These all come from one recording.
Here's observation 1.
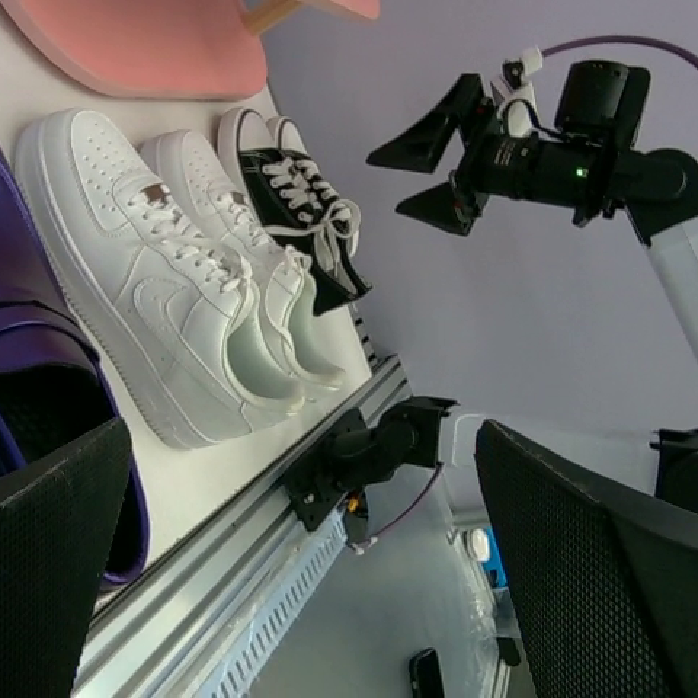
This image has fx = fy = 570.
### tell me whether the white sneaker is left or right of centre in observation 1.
left

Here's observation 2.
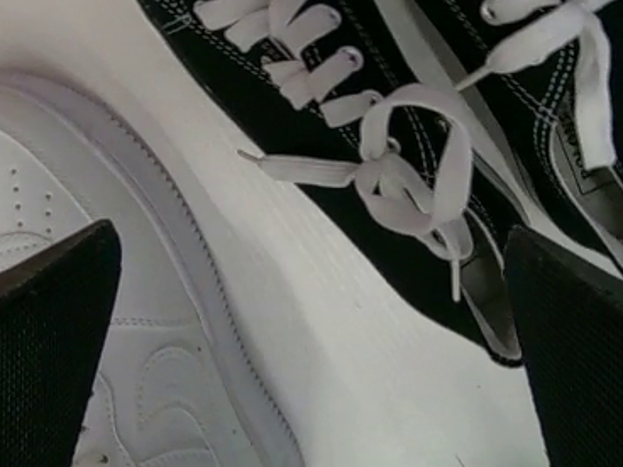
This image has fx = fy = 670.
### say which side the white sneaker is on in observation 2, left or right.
left

